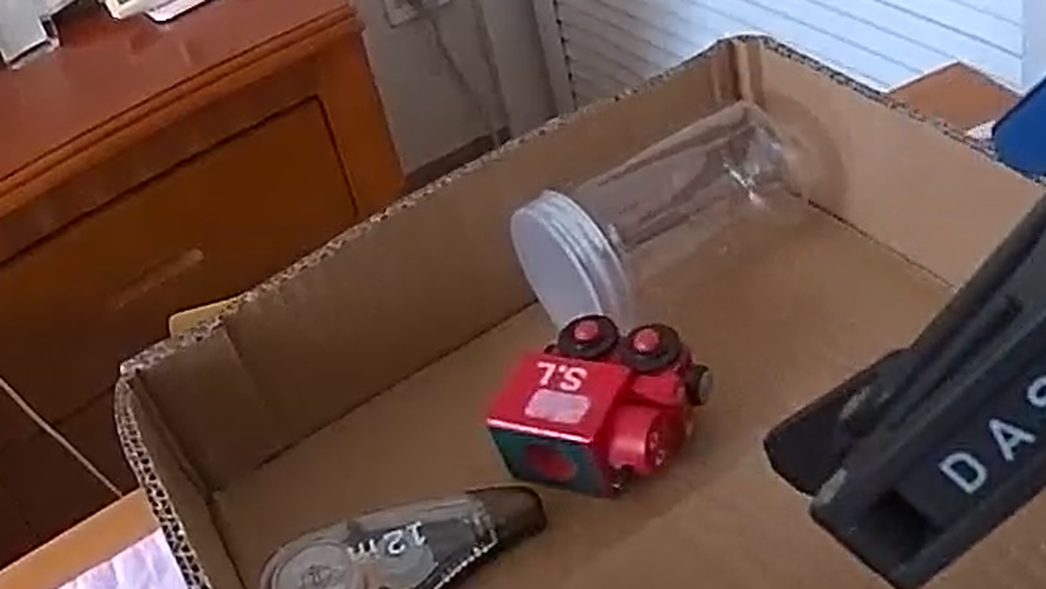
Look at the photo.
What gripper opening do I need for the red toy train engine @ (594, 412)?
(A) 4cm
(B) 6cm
(B) 6cm

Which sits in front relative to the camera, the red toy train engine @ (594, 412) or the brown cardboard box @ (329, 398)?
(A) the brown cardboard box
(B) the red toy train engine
(B) the red toy train engine

